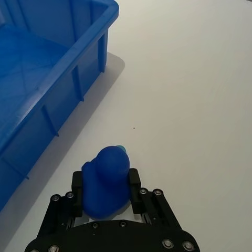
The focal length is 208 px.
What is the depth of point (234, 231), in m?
0.165
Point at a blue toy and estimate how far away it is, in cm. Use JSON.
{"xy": [105, 179], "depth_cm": 14.6}
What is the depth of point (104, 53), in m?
0.221
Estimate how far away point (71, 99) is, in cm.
20.0
